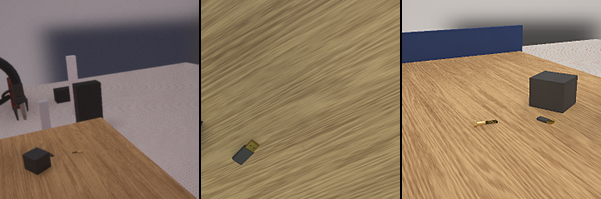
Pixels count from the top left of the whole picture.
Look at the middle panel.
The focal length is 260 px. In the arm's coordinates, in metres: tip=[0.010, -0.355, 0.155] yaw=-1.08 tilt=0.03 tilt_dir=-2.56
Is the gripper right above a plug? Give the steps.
Plug: pixel (245, 152)
Spot straight below the gripper: (275, 51)
Gap right in the image ≈ -0.038 m
Gap up in the image ≈ -0.117 m
Image right, in the arm's axes = (cos(yaw), sin(yaw)) = (cos(-1.08), sin(-1.08)) = (0.471, -0.882)
Image up, in the arm's axes = (-sin(yaw), cos(yaw)) = (0.882, 0.471)
Move = gap right · image right + gap up · image up = -0.038 · (0.471, -0.882) + (-0.117) · (0.882, 0.471) = (-0.121, -0.022) m
New position = tip + move = (0.010, -0.355) + (-0.121, -0.022) = (-0.111, -0.377) m
Distance to move = √((-0.121)² + (-0.022)²) = 0.123 m
Lined up (within 0.02 m)? 0.123 ≥ 0.02, so no
